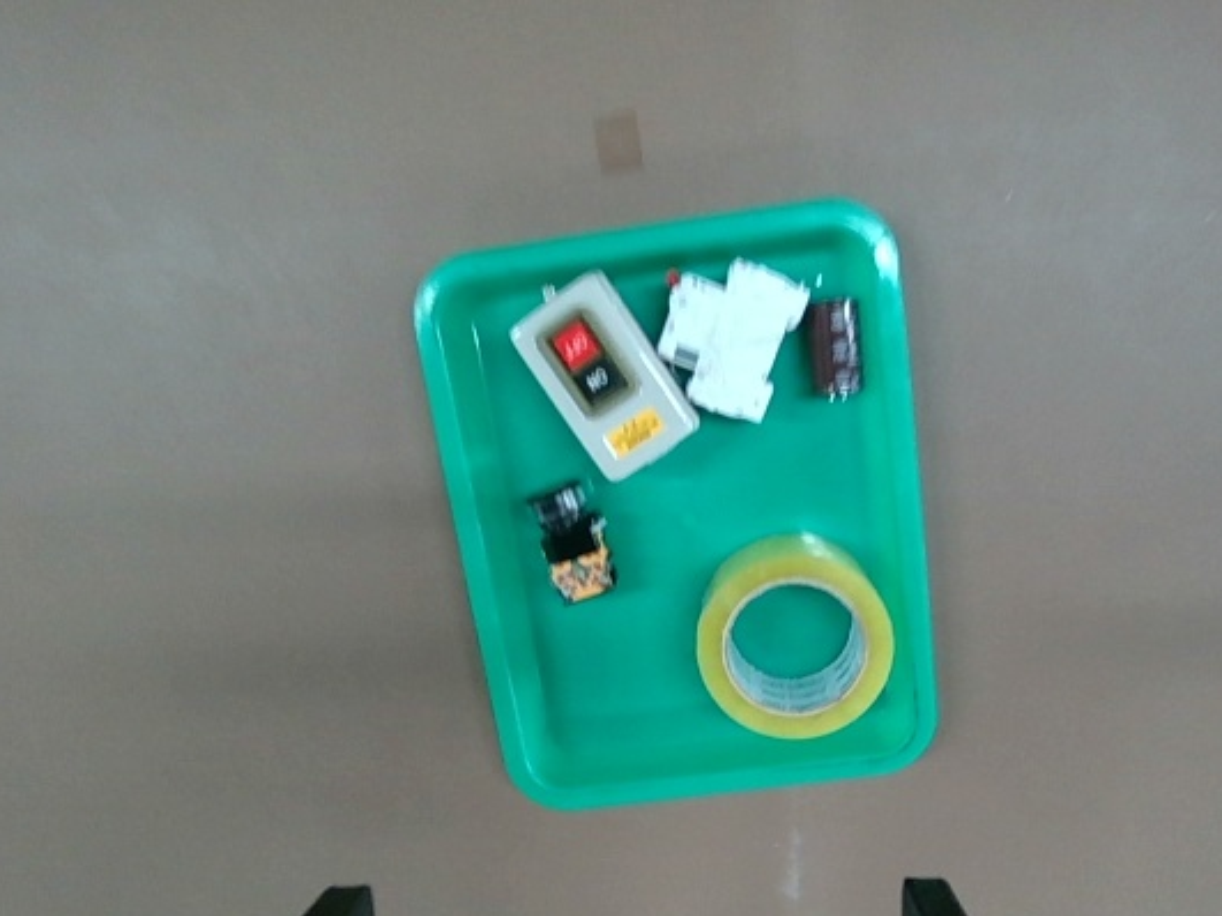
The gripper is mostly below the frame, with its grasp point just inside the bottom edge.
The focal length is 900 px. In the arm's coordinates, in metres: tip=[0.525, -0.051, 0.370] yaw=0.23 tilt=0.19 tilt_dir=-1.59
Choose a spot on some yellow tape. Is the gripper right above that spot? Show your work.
Yellow tape: at (802, 707)
Spot straight below the gripper: (712, 495)
Gap right in the image ≈ 0.052 m
Gap up in the image ≈ -0.117 m
Image right, in the arm's axes = (cos(yaw), sin(yaw)) = (cos(0.23), sin(0.23)) = (0.974, 0.228)
Image up, in the arm's axes = (-sin(yaw), cos(yaw)) = (-0.228, 0.974)
Move = gap right · image right + gap up · image up = 0.052 · (0.974, 0.228) + (-0.117) · (-0.228, 0.974) = (0.077, -0.102) m
Goal = tip + move = (0.525, -0.051) + (0.077, -0.102) = (0.602, -0.153) m
Distance to move = √(0.077² + (-0.102)²) = 0.128 m
Lined up (within 0.02 m)? 0.128 ≥ 0.02, so no
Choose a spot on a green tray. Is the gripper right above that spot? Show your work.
Green tray: at (608, 714)
Spot straight below the gripper: (712, 495)
Gap right in the image ≈ -0.068 m
Gap up in the image ≈ -0.140 m
Image right, in the arm's axes = (cos(yaw), sin(yaw)) = (cos(0.23), sin(0.23)) = (0.974, 0.228)
Image up, in the arm's axes = (-sin(yaw), cos(yaw)) = (-0.228, 0.974)
Move = gap right · image right + gap up · image up = -0.068 · (0.974, 0.228) + (-0.140) · (-0.228, 0.974) = (-0.034, -0.152) m
Goal = tip + move = (0.525, -0.051) + (-0.034, -0.152) = (0.491, -0.203) m
Distance to move = √((-0.034)² + (-0.152)²) = 0.156 m
Lined up (within 0.02 m)? 0.156 ≥ 0.02, so no
